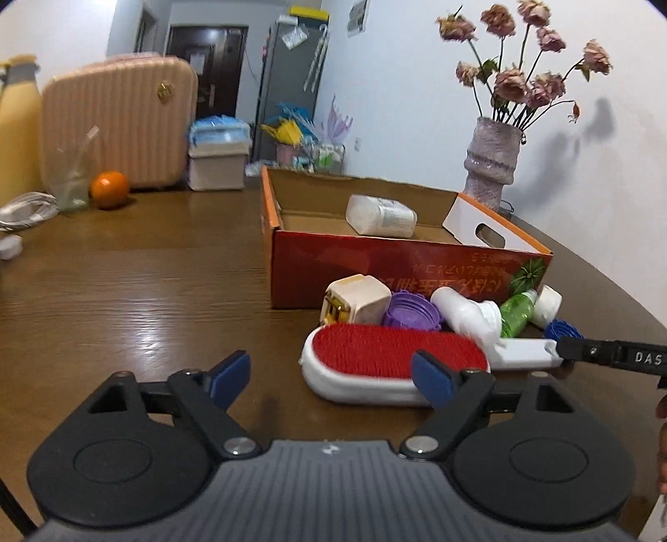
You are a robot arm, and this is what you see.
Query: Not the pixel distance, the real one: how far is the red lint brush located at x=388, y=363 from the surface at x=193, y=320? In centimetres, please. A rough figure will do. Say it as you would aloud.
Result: Fifteen centimetres
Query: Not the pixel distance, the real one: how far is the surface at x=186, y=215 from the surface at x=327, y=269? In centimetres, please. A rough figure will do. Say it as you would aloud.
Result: Twenty-six centimetres
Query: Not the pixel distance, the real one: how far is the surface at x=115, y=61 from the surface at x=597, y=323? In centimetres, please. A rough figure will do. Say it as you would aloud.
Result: Ninety centimetres
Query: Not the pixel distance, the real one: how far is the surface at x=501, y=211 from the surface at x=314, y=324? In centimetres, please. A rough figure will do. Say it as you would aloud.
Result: Seventy-seven centimetres
